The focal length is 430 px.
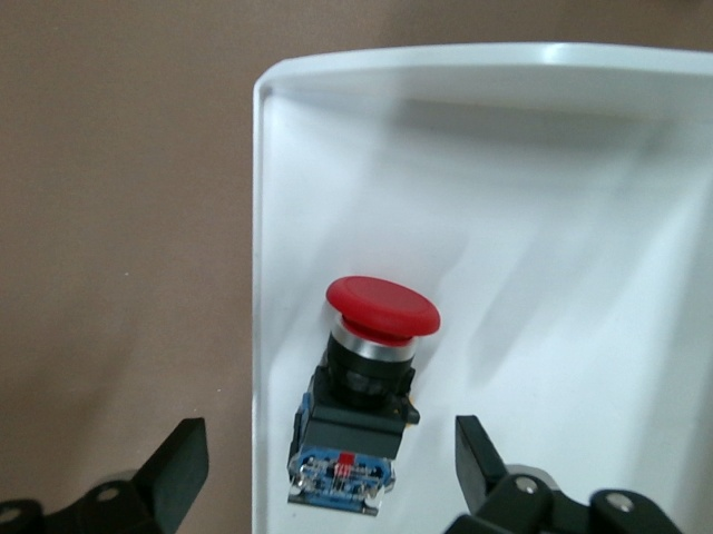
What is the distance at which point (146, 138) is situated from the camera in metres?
0.281

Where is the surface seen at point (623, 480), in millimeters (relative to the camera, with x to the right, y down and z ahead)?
(135, 108, 218)

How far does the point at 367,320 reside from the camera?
0.153 metres

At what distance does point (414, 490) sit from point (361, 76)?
197mm

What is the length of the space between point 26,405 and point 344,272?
0.303 meters

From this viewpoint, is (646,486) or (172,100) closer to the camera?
(646,486)

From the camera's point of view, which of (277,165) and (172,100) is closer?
(277,165)

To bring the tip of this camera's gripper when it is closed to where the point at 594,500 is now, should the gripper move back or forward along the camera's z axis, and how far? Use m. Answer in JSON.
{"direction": "back", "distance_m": 0.065}

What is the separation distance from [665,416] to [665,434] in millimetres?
12

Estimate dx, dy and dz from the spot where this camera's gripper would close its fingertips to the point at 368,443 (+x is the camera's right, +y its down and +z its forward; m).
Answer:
(0.014, 0.007, 0.000)

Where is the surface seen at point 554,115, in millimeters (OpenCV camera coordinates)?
(70, -55, 153)

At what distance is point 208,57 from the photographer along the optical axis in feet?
0.891

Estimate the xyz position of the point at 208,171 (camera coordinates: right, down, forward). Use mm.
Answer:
(-101, -65, 289)

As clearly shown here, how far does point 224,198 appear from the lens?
0.294 metres

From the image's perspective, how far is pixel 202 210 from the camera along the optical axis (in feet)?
0.968

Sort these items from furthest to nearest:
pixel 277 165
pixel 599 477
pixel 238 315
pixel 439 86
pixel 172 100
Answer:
pixel 238 315 > pixel 172 100 > pixel 599 477 > pixel 277 165 > pixel 439 86

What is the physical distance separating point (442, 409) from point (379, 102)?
139 mm

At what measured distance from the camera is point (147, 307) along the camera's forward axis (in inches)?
12.16

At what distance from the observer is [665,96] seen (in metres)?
0.117

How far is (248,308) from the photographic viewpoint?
12.41 inches

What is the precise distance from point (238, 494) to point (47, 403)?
0.163 metres

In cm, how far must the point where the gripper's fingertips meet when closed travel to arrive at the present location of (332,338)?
3.3

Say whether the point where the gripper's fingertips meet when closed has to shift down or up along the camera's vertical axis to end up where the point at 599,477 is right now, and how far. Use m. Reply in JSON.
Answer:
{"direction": "down", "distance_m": 0.046}

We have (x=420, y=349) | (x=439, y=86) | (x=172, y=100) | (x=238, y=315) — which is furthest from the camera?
(x=238, y=315)

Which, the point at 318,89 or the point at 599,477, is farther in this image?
the point at 599,477

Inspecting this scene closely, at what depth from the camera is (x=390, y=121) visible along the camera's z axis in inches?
5.97

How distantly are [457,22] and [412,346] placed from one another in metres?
0.225
